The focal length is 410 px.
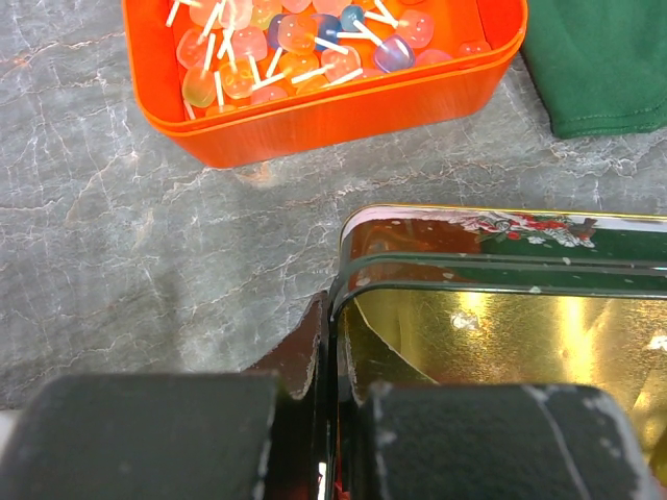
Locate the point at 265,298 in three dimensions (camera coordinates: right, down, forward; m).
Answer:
(-0.043, 0.027, 0.235)

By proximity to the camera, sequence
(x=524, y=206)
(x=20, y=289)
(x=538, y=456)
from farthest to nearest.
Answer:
(x=20, y=289)
(x=524, y=206)
(x=538, y=456)

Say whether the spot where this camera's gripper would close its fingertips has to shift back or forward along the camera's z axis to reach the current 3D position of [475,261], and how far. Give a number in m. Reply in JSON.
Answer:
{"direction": "back", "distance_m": 0.047}

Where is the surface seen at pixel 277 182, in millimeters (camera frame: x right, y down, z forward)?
(-36, -41, 241)

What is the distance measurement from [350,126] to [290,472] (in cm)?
19.2

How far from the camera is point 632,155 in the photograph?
0.730ft

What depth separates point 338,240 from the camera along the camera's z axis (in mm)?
234

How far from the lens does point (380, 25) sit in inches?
9.31

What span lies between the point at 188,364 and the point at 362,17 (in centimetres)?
22.5

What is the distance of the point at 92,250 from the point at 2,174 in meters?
0.08

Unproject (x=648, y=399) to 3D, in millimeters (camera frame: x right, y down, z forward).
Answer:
(124, 59, 162)

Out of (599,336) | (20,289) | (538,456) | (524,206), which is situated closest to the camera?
(538,456)

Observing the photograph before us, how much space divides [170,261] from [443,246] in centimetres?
18.5

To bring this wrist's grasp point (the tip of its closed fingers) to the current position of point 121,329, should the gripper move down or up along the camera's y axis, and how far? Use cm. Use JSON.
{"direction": "down", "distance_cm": 2.8}

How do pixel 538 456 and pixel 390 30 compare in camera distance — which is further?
pixel 390 30

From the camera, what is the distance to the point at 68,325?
9.67 inches

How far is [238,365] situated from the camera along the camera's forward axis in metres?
0.23

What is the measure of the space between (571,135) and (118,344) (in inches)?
11.04

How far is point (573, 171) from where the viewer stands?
0.23 m

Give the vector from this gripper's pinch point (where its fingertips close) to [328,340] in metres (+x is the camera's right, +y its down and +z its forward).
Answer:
(-0.001, 0.003, -0.050)

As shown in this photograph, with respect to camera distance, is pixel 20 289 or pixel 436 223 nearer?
pixel 436 223

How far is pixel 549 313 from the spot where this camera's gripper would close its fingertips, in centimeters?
7.9

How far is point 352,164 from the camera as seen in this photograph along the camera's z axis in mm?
238

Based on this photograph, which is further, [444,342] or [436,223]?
[444,342]

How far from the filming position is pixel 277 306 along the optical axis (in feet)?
0.77

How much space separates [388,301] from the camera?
0.15 m

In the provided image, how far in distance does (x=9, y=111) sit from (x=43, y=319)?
0.14 metres
